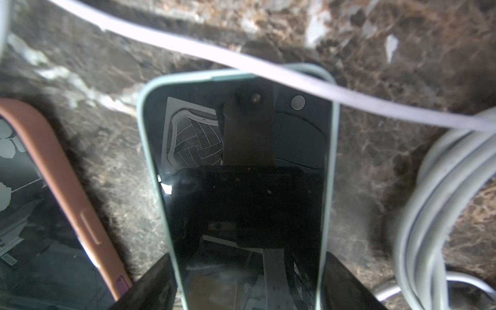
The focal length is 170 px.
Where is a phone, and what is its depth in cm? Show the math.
Position in the image: (240, 137)
Opposite edges: (154, 189), (332, 189)
Span in pixels = 332 - 154 = 178 px
Actual span ≈ 7.8 cm
Depth = focal length * actual span / span in pixels = 170 * 7.8 / 178 = 7.4 cm
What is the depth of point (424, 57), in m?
0.067
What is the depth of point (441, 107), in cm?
7.2
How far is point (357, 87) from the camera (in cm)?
7.1
